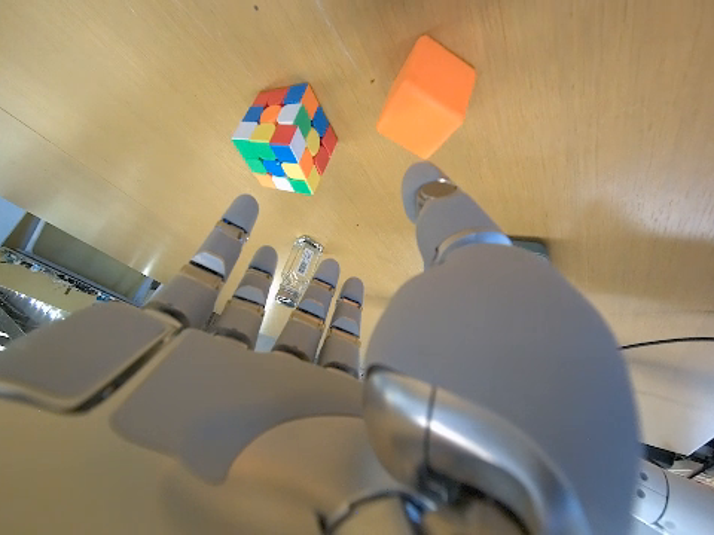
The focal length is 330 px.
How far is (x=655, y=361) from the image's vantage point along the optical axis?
49.0cm

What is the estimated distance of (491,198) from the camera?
31.5 cm

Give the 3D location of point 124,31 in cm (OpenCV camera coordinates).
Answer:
(-20.2, -18.9, 28.0)

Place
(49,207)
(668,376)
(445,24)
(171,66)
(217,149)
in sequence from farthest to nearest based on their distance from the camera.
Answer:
(49,207), (668,376), (217,149), (171,66), (445,24)

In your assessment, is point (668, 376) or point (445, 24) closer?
point (445, 24)

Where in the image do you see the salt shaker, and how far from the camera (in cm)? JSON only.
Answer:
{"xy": [304, 265], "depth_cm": 49.6}

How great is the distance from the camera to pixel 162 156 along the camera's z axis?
1.457 feet

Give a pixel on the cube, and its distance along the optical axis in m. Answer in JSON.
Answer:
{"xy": [284, 137], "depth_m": 0.250}

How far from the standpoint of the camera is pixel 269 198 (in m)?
0.445

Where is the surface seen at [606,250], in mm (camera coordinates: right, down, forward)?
(237, -15, 327)

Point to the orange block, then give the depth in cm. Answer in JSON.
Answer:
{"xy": [424, 95], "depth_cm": 19.8}

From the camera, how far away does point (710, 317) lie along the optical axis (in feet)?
1.194

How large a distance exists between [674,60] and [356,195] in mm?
258

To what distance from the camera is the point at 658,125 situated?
0.707ft

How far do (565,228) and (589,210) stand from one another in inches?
1.18

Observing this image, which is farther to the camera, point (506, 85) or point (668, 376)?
point (668, 376)

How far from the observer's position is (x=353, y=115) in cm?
28.1

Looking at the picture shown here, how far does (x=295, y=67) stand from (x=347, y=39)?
52mm

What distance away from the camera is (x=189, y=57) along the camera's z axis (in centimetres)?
28.3

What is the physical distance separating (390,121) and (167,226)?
643 millimetres
